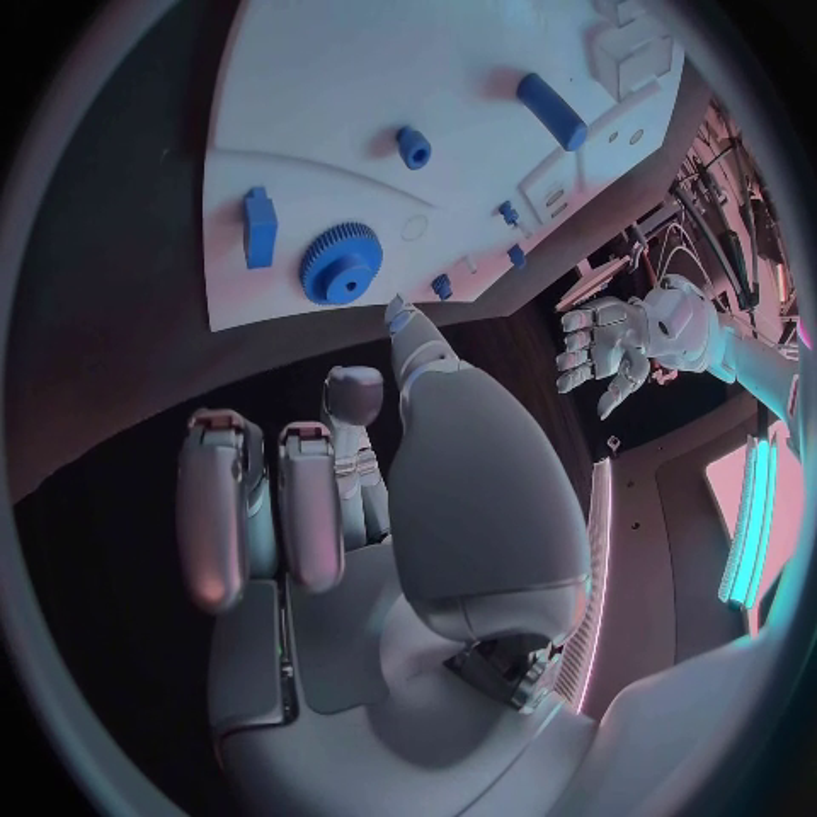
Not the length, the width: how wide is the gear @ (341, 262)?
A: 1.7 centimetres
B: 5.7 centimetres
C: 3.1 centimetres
B
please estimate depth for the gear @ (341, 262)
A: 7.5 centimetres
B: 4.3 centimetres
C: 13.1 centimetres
C
